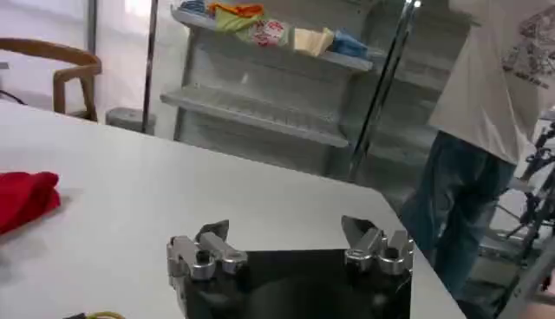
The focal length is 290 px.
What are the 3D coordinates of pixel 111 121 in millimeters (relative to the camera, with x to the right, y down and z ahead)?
(-952, -243, 1600)

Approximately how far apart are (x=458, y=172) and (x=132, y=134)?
1185 millimetres

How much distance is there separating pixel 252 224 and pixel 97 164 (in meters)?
0.289

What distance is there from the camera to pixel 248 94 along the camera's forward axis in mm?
1641

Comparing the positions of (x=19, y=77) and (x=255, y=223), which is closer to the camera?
(x=255, y=223)

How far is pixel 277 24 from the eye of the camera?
119.4 centimetres

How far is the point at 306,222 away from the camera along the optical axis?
1.581 ft

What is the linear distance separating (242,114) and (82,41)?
131.0cm

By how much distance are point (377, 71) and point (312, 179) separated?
825 mm

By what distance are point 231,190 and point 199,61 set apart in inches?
50.96

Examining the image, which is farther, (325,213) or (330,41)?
(330,41)

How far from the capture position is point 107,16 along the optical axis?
174.3 centimetres

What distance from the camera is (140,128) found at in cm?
160.6

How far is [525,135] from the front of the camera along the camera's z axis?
106.6 centimetres

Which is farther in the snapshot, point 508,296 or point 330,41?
point 508,296

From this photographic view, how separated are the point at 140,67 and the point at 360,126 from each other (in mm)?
1439

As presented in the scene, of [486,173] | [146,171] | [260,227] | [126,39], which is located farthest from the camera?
[126,39]

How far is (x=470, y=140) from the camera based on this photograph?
3.648ft

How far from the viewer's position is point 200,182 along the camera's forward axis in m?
0.516

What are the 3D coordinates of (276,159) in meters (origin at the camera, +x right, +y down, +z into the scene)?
(-0.029, -0.036, 1.733)

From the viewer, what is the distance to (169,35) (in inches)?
49.79

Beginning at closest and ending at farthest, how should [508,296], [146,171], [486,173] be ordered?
[146,171], [486,173], [508,296]

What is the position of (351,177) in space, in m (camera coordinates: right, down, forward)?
(0.318, 0.055, 1.293)
